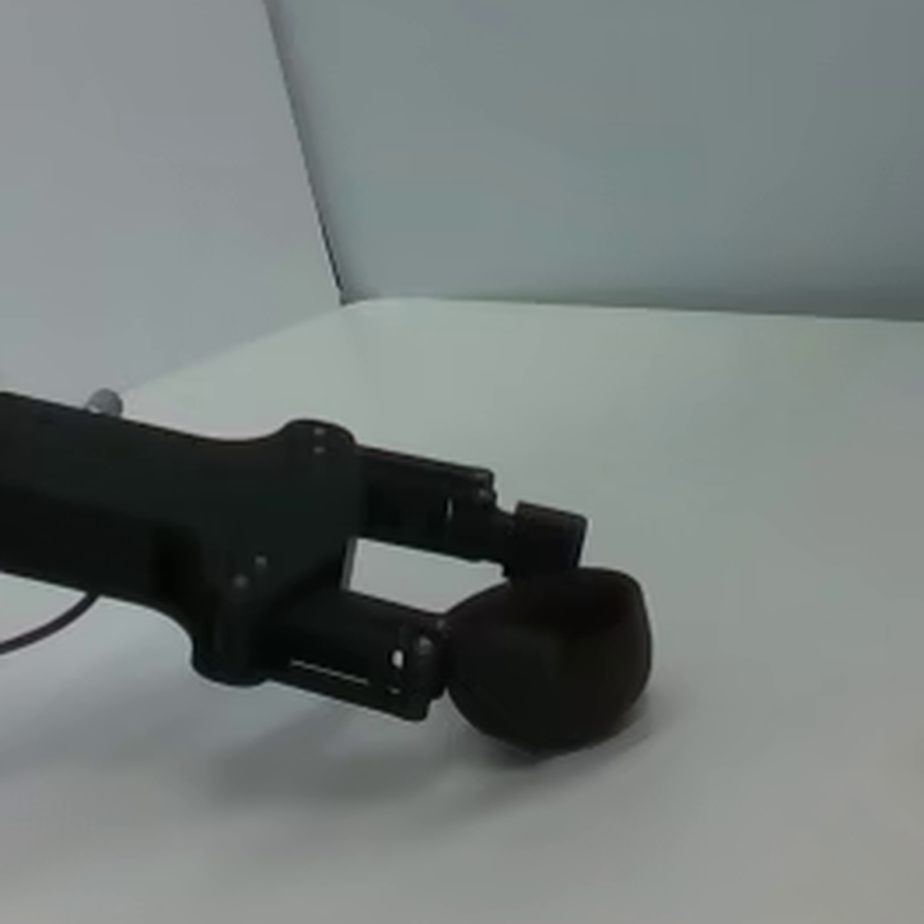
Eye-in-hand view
> Does a 2 centimetres opening suffice to grasp the teacup across its width?
1) No
2) Yes
1
> the depth at the teacup?
1) 76.7 centimetres
2) 125.4 centimetres
3) 47.0 centimetres
3
